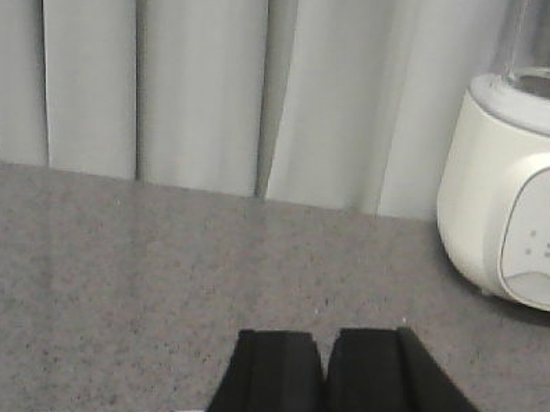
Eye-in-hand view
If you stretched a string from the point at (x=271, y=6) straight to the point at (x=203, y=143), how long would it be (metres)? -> around 0.161 metres
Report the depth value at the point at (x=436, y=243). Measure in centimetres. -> around 69.7 centimetres
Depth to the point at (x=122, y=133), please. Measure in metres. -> around 0.742 metres
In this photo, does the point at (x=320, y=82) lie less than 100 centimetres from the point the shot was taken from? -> yes
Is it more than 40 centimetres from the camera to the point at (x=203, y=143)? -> yes
